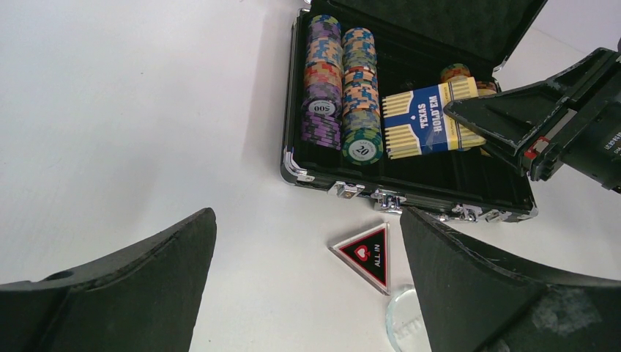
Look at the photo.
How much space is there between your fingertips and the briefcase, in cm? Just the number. 25.5
